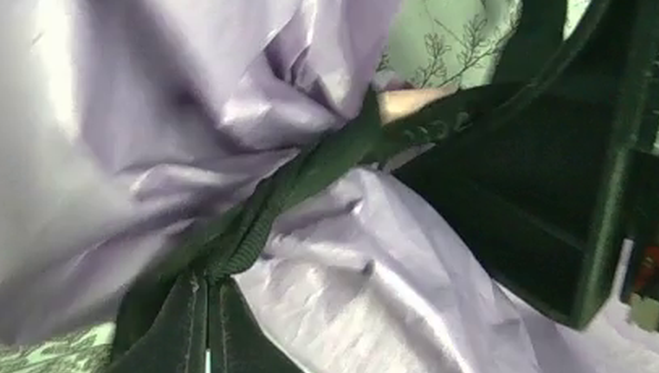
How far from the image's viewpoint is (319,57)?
159 mm

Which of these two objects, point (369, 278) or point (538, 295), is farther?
point (538, 295)

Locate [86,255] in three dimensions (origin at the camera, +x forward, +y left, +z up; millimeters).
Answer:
(161, 59, -17)

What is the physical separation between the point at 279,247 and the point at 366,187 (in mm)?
27

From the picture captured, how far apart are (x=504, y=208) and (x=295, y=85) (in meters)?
0.077

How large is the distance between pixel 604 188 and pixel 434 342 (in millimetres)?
54

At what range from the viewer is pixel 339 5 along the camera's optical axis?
0.527ft

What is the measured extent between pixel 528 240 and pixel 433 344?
0.044 meters

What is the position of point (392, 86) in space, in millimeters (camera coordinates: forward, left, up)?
(264, -22, 37)

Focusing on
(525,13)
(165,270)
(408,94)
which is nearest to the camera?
(165,270)

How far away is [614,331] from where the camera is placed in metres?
0.243

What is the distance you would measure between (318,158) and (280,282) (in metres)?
0.033

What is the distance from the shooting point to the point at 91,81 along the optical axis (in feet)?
0.491

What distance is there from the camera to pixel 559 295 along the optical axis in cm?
19.6

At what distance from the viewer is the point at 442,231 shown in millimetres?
198

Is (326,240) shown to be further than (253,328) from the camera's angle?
Yes

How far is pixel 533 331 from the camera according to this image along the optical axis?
234mm

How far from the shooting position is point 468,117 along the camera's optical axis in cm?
20.1

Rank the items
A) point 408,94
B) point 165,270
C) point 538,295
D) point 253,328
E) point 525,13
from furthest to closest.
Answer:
1. point 525,13
2. point 408,94
3. point 538,295
4. point 165,270
5. point 253,328

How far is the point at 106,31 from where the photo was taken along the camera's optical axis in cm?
15.0

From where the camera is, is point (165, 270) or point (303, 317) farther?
point (303, 317)

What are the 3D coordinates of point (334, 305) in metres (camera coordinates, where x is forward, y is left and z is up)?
(0.176, -0.001, -0.030)

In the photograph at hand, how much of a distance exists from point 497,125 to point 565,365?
90mm
